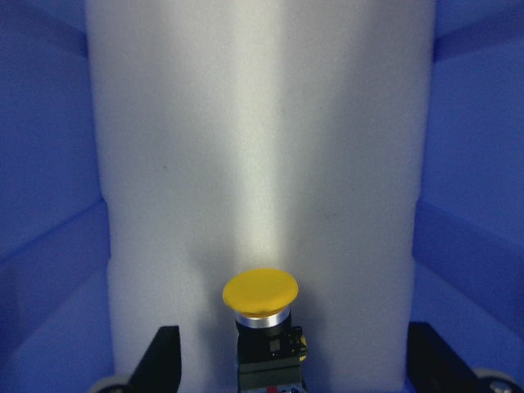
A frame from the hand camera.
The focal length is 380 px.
The axial distance from the jaws to the yellow button is 4 centimetres.
The lateral correction needed for the yellow button is to the left.
